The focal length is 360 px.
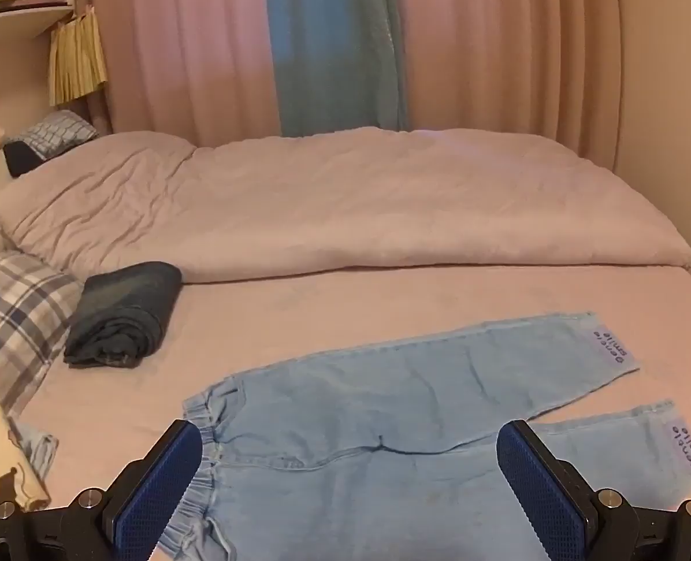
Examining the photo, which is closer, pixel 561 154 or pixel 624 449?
pixel 624 449

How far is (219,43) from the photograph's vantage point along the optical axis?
1.048 meters

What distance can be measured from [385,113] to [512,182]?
561mm

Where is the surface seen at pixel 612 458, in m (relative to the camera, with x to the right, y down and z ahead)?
(0.297, 0.189, 0.277)

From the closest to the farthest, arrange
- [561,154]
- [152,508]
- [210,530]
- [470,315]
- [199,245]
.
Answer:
1. [152,508]
2. [210,530]
3. [470,315]
4. [199,245]
5. [561,154]

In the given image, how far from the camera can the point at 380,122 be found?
3.806ft

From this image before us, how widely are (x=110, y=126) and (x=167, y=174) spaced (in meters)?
0.593

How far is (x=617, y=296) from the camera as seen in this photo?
50.1cm

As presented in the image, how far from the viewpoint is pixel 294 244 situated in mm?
628

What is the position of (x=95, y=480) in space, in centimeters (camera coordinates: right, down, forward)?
(-32.2, 24.3, 31.6)

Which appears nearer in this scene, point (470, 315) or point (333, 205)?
point (470, 315)

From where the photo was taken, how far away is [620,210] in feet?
2.054

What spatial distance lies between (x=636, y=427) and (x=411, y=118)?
117.6 cm

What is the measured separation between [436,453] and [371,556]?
0.421ft

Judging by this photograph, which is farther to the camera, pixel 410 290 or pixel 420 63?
pixel 420 63

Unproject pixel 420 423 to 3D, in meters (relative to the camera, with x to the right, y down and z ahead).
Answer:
(0.083, 0.157, 0.366)

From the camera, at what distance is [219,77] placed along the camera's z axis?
3.699 feet

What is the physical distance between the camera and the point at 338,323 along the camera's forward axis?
1.776 feet

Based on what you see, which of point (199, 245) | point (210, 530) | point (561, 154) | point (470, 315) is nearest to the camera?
point (210, 530)

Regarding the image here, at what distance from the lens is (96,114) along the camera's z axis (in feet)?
3.638

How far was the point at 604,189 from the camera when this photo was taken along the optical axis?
71.5 centimetres

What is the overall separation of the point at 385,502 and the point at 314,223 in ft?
1.597

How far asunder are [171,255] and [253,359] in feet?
1.008
